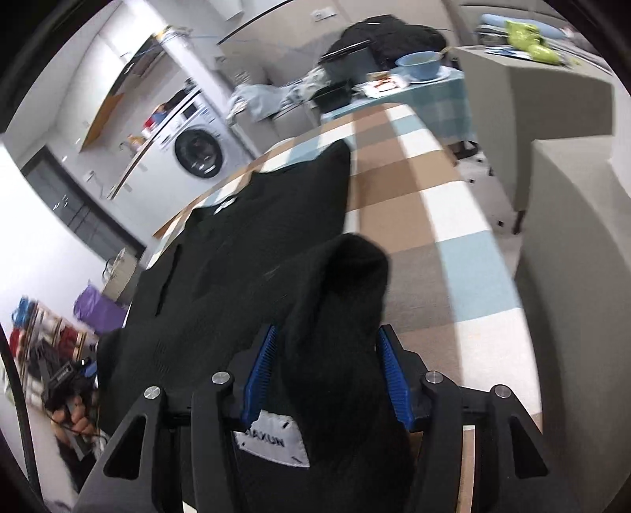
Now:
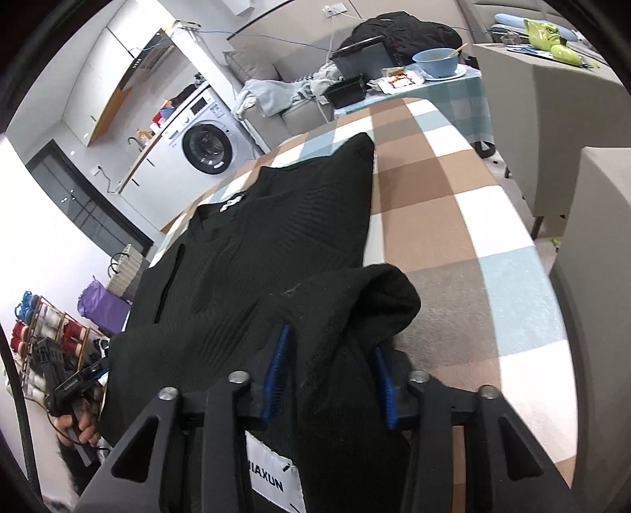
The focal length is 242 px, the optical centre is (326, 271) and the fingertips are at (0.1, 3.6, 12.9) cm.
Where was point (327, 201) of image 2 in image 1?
[309, 201]
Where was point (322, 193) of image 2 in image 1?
[306, 194]
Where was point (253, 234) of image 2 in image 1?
[244, 233]
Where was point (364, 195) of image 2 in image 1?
[341, 195]
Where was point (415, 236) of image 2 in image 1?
[384, 227]
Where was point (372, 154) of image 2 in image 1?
[349, 159]
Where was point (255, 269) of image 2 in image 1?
[246, 263]
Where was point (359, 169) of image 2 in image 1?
[337, 173]
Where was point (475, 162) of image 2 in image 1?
[441, 161]
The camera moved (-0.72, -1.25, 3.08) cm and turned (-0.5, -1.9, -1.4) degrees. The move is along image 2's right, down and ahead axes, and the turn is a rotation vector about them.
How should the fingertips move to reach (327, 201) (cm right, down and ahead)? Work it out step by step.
Same point in image 1: (309, 201)
Lens distortion: small
Corrected for the turn = (309, 201) rotated by (0.5, 1.9, 1.4) degrees = (319, 199)
Shift in x = 319 - 327 = -8 px, too small to triangulate
Depth ≈ 20.9 cm
Right of the camera ≈ 0.0 cm
Down from the camera ≈ -6.3 cm
Offset = (right, down, depth) - fingertips = (0.0, -6.3, 20.9) - (0.1, 3.6, 12.9) = (-0.1, -9.9, 8.0) cm
Is that point where the fingertips would close? no
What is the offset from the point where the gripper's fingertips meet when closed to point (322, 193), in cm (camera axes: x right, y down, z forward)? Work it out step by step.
Same point in image 1: (306, 194)
Lens distortion: small
Corrected for the turn = (306, 194) rotated by (0.5, 1.9, 1.4) degrees = (316, 191)
Shift in x = 316 - 322 = -6 px, too small to triangulate
Depth ≈ 21.5 cm
Right of the camera ≈ -0.4 cm
Down from the camera ≈ -7.2 cm
Offset = (right, down, depth) - fingertips = (-0.4, -7.2, 21.5) - (0.1, 3.6, 12.9) = (-0.5, -10.8, 8.6) cm
Is that point where the fingertips would close? no
